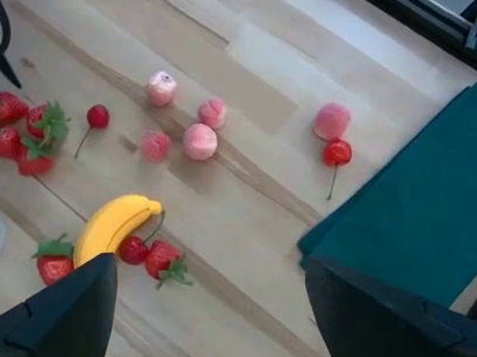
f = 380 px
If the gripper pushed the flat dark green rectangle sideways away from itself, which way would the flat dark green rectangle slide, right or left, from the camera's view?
Right.
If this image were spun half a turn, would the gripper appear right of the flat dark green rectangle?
Yes.
